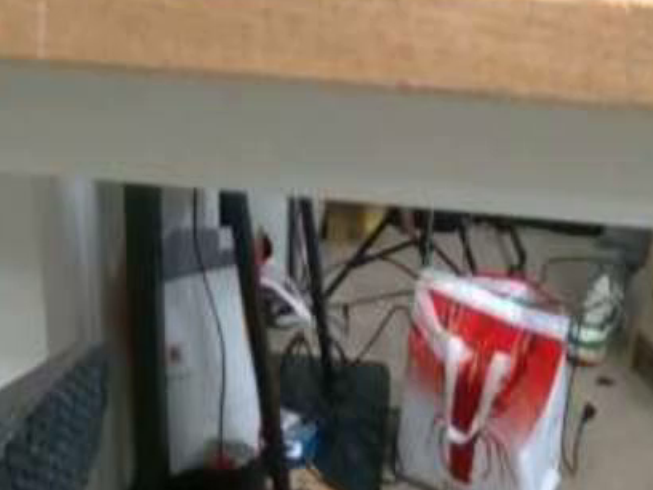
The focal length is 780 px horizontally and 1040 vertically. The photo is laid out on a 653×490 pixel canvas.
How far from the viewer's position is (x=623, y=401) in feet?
5.960

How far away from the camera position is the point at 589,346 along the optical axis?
6.734 feet

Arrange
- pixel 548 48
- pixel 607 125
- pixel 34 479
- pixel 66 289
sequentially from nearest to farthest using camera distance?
1. pixel 34 479
2. pixel 548 48
3. pixel 607 125
4. pixel 66 289

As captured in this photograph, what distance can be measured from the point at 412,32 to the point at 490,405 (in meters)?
1.203

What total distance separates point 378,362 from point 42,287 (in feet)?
2.931

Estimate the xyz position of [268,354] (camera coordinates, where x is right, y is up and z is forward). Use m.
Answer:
(-0.083, -0.121, 1.119)

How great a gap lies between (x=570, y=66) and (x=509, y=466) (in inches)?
48.59

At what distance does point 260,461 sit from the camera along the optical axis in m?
1.351

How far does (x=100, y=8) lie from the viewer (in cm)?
21.7

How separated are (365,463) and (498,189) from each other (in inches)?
44.43

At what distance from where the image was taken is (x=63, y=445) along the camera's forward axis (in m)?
0.096

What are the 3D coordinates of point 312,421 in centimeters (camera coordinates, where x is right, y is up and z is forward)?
(-2.5, -25.6, 147.0)

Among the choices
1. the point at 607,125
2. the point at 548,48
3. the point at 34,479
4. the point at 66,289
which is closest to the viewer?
the point at 34,479

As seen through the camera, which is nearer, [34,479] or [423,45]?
[34,479]

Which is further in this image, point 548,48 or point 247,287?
point 247,287

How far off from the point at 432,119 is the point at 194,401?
0.990 meters

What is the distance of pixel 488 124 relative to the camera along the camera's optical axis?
0.280 m

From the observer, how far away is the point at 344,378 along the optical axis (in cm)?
163.9

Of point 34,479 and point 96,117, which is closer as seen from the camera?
point 34,479

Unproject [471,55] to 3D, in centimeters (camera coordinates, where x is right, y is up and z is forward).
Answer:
(3.8, 3.6, 20.5)

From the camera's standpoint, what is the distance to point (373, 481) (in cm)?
133.2

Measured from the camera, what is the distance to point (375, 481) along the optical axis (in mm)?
1332

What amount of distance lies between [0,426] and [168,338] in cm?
112.5
